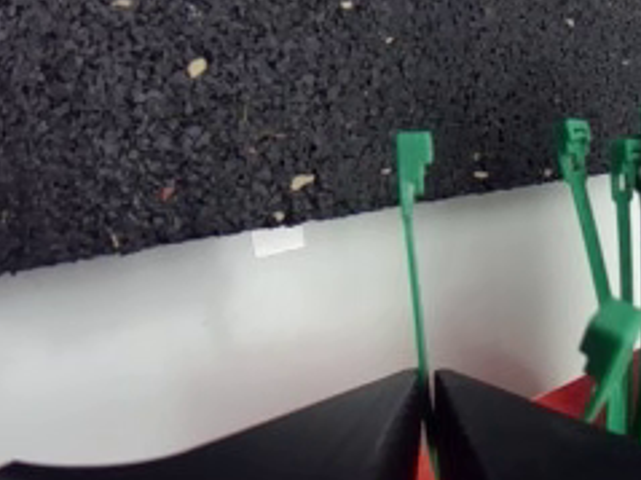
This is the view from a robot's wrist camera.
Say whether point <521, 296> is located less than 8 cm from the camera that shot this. no
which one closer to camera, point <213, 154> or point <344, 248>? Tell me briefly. That would be point <213, 154>.
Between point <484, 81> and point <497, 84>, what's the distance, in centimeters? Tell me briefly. Looks like 0.6 cm.
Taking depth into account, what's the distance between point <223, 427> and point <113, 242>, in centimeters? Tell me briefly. roughly 6.0 cm
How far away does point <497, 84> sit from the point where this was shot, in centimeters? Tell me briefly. That's 17.4 cm.
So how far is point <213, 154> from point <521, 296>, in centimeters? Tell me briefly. Close to 11.7 cm.
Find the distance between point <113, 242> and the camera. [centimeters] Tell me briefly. It's about 13.3 cm away.
